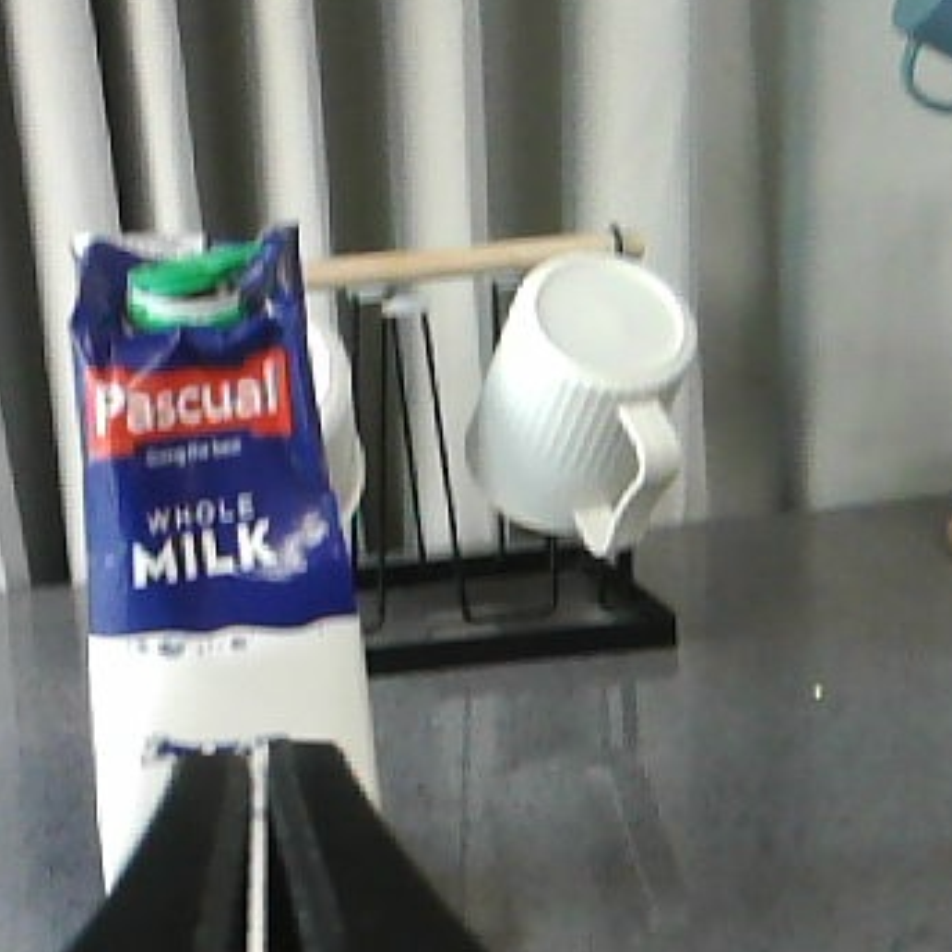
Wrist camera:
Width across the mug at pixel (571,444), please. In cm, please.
8.5 centimeters.
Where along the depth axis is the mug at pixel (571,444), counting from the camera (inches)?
22.0 inches.
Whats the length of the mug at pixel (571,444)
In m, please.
0.119 meters.
